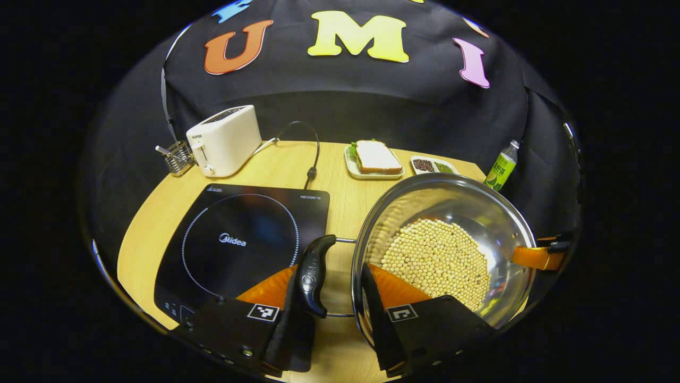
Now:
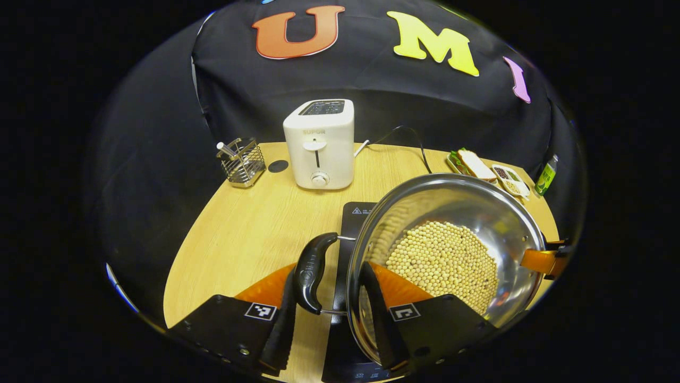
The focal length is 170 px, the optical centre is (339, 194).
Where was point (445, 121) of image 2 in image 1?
[363, 113]
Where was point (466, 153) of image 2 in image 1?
[371, 143]
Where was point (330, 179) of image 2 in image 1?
[216, 169]
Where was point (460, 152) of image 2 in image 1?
[359, 143]
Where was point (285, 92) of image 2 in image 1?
[222, 101]
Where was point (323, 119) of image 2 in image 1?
[204, 127]
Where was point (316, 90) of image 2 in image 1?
[244, 98]
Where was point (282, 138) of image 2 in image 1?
hidden
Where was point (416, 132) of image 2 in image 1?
[331, 128]
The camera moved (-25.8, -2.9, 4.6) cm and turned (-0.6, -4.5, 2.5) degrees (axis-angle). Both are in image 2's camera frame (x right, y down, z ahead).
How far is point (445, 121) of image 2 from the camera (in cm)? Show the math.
Match in image 1: (363, 113)
Lens distortion: too large to triangulate
Estimated depth ≈ 45.0 cm
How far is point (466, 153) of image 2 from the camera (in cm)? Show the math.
Match in image 1: (371, 143)
Lens distortion: too large to triangulate
Estimated depth ≈ 37.7 cm
